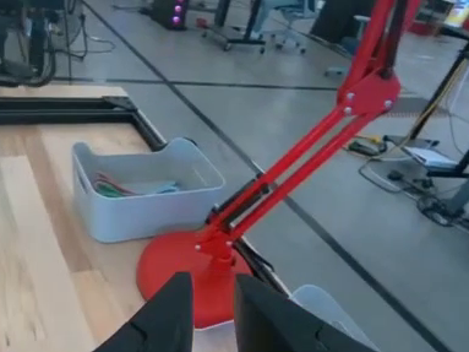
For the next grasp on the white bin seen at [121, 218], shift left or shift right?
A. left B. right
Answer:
A
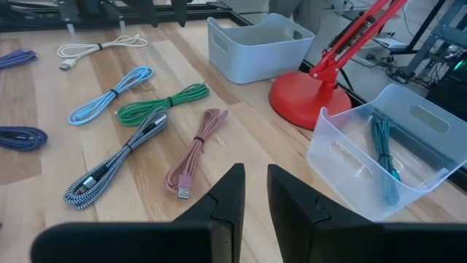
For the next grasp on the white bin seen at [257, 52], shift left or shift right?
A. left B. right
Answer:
B
